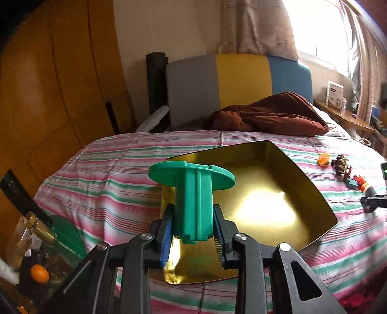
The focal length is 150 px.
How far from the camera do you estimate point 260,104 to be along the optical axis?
2.213ft

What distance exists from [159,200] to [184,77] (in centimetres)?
93.9

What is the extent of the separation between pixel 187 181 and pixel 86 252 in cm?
29.7

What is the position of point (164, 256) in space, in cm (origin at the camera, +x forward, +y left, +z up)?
(6.9, 1.5, -4.7)

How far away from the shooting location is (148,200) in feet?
1.06

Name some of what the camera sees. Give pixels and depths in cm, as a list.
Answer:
- green plastic spool (193, 193): 10.3 cm
- shiny gold tray (266, 190): 29.2 cm
- brown blanket (271, 115): 50.5 cm

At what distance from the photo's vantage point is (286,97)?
56.4 cm

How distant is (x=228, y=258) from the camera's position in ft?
0.22

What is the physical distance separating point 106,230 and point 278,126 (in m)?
0.61

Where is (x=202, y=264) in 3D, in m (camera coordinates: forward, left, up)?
(0.197, -0.016, -0.150)

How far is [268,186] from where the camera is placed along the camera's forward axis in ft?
0.98

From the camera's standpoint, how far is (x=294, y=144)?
425mm

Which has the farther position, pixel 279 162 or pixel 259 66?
pixel 259 66

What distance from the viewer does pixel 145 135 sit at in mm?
629

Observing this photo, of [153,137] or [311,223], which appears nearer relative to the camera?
[311,223]

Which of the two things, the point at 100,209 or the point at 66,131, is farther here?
the point at 66,131

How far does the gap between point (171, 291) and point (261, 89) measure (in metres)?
1.11

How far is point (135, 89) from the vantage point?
1246 mm
